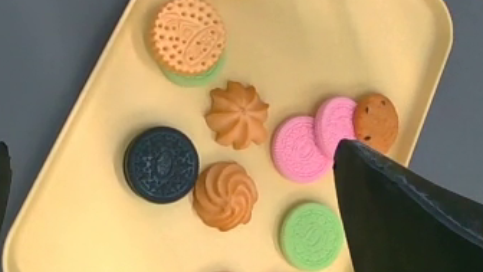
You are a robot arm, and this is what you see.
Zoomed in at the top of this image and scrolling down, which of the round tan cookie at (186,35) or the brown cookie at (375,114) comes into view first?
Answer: the round tan cookie
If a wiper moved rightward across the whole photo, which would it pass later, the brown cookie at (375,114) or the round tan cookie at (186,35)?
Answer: the brown cookie
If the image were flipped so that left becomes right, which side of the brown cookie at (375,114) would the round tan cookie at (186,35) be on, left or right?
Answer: right
